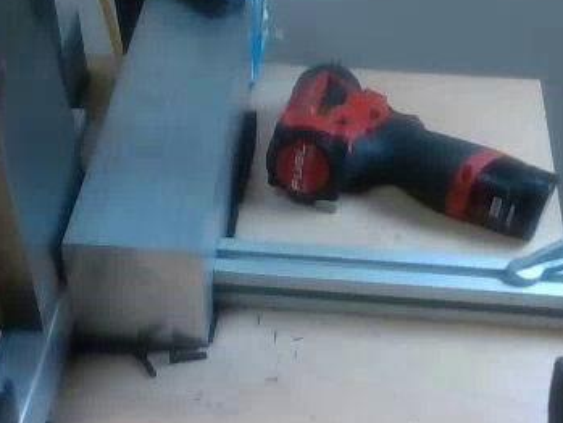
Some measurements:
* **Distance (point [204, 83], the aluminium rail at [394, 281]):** 18.6 cm
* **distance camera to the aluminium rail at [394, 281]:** 59.3 cm
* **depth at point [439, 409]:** 55.8 cm
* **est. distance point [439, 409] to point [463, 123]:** 27.9 cm
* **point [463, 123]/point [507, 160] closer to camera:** point [507, 160]
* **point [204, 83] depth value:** 65.7 cm
